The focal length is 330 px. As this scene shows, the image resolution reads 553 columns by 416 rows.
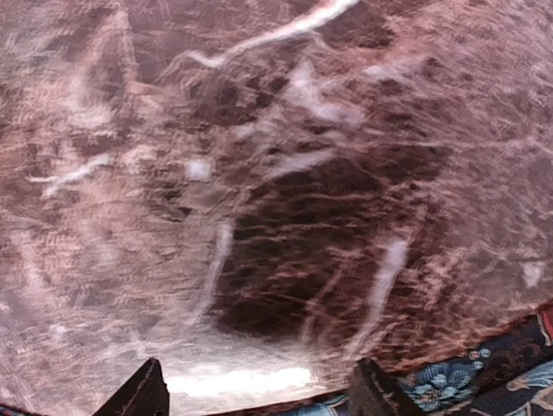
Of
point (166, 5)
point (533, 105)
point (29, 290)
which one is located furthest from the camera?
point (29, 290)

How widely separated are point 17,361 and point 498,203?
0.852 feet

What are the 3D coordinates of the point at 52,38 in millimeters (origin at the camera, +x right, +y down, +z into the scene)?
(-106, -82, 119)

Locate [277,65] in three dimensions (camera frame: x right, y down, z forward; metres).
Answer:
(0.001, -0.043, 0.094)

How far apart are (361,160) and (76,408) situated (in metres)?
0.190

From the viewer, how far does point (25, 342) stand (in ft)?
0.476

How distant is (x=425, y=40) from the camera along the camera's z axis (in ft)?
0.270

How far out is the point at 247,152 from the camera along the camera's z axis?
99mm

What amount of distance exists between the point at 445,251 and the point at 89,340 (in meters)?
0.148

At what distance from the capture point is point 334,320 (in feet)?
0.317

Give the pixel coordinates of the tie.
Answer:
(538, 384)

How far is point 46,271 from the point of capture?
0.428 feet

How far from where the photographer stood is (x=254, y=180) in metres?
0.099

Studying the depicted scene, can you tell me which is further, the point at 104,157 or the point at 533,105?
the point at 104,157

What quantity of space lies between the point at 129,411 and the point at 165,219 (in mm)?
64

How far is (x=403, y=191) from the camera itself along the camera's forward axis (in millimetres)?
88

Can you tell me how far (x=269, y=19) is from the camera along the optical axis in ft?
0.306
